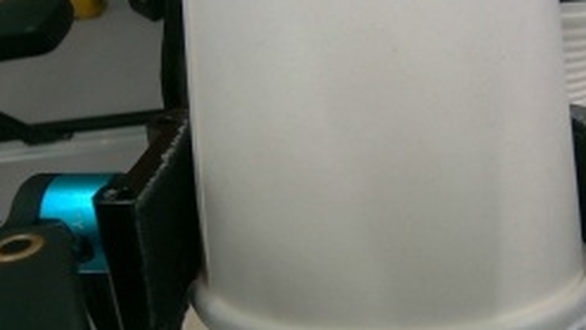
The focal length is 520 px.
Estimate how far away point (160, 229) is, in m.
0.084
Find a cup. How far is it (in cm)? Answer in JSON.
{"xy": [373, 108], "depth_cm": 7.3}
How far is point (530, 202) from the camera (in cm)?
7.9
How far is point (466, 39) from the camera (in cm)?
7.4
